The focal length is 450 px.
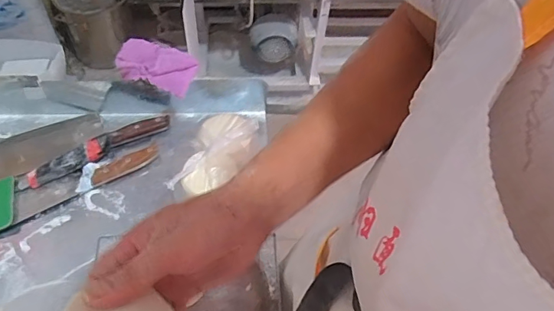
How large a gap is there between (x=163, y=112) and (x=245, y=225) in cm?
56.9

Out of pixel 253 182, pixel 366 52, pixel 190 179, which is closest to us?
pixel 253 182

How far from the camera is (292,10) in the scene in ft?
6.368

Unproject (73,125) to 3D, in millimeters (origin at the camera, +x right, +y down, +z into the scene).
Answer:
(-389, -58, 838)

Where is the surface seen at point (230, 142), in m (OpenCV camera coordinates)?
(-0.078, -0.022, 0.740)

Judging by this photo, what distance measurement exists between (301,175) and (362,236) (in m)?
0.071

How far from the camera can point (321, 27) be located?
5.948 ft

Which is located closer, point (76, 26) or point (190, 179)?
point (190, 179)

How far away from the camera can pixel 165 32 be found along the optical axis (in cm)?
239.0

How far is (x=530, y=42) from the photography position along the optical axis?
0.201 m

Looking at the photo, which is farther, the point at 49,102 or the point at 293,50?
the point at 293,50

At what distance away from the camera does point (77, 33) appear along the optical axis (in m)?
1.968

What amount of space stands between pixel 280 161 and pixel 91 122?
589 millimetres

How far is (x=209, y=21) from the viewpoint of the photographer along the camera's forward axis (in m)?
2.324

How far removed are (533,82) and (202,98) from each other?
74.1 cm

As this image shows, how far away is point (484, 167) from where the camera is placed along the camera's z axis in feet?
0.580

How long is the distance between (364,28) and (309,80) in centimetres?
43.8

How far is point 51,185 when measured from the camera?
73.7 centimetres

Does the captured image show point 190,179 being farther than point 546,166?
Yes

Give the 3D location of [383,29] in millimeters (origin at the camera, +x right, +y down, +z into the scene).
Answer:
(94, -113, 410)

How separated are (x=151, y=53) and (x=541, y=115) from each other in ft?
2.341

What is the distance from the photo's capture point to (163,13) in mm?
2286

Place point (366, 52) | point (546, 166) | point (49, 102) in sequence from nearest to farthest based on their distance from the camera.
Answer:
1. point (546, 166)
2. point (366, 52)
3. point (49, 102)
